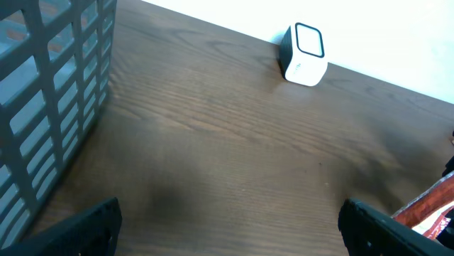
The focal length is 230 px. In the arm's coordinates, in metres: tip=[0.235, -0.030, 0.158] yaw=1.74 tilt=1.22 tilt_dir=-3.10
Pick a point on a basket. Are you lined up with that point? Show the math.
Basket: at (57, 31)
Spot straight below the gripper: below the image
Error right in the image ≈ -0.097 m
Error up in the image ≈ 0.078 m
Image right, in the arm's axes = (cos(yaw), sin(yaw)) = (cos(1.74), sin(1.74)) = (-0.168, 0.986)
Image up, in the arm's axes = (-sin(yaw), cos(yaw)) = (-0.986, -0.168)
Move = error right × image right + error up × image up = -0.097 × (-0.168, 0.986) + 0.078 × (-0.986, -0.168) = (-0.061, -0.109) m
New position = tip + move = (0.235, -0.030) + (-0.061, -0.109) = (0.174, -0.139) m
Length of the move = √((-0.061)² + (-0.109)²) = 0.125 m
Lined up (within 0.02 m)? 0.125 ≥ 0.02, so no
